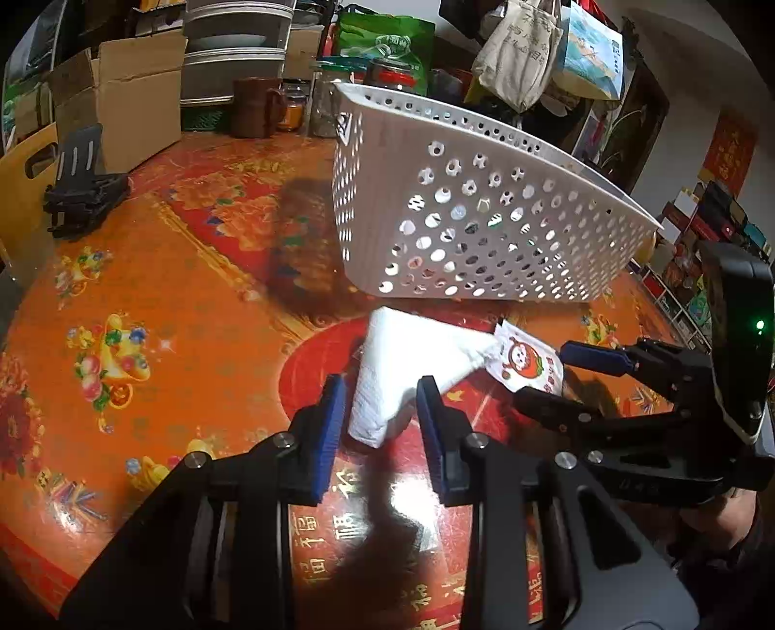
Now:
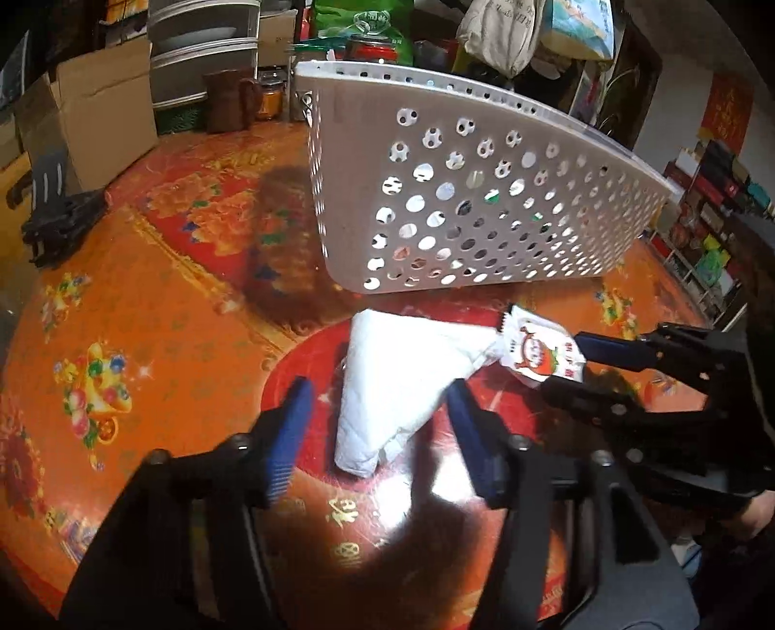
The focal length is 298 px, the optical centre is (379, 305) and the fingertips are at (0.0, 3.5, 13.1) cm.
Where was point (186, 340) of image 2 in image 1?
[209, 322]
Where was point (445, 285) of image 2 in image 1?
[448, 295]
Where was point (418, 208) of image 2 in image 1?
[434, 224]
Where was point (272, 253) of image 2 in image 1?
[293, 254]
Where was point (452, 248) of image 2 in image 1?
[458, 262]
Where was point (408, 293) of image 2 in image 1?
[415, 300]
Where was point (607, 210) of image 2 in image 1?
[594, 240]
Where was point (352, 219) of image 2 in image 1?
[379, 228]
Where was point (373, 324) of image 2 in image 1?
[390, 319]
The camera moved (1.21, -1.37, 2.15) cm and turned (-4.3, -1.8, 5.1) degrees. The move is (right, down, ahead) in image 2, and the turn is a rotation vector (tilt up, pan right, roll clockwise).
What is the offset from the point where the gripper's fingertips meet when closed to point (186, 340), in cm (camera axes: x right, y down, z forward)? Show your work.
In image 1: (209, 322)
Lens distortion: too large to triangulate
Depth by eye ~ 14.3 cm
Right of the camera ~ -11.0 cm
Down from the camera ~ 2.0 cm
Offset = (right, down, depth) - fingertips = (-11.0, 2.0, 14.3) - (0.0, 3.5, 13.1) = (-11.0, -1.5, 1.2) cm
If I closed now, would that point be between the fingertips? no
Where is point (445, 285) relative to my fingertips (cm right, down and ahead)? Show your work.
In image 1: (448, 295)
Lens distortion: small
With the camera's turn undone = (448, 295) rotated by (4.3, 1.8, -5.1) degrees = (456, 266)
Shift in y = 266 - 285 = -19 px
Pixels from centre = 266 - 305 = -39 px
Depth = (focal length * move down - pixels from centre * move ahead) / shift = (298 * (-1.37) - (-39) * 2.15) / (-19) = (-408.26 - (-83.85)) / (-19) = -324.41 / (-19) = 17.1 cm
Right of the camera = (x - centre x) * depth / focal length = (445 - 379) * 17.1 / 298 = 3.8 cm
Down from the camera = (y - centre y) * depth / focal length = (285 - 305) * 17.1 / 298 = -1.1 cm
Offset = (right, down, depth) - fingertips = (3.8, -1.1, 17.1) - (0.0, 3.5, 13.1) = (3.8, -4.6, 4.0) cm
If I closed now, would that point be between the fingertips? no
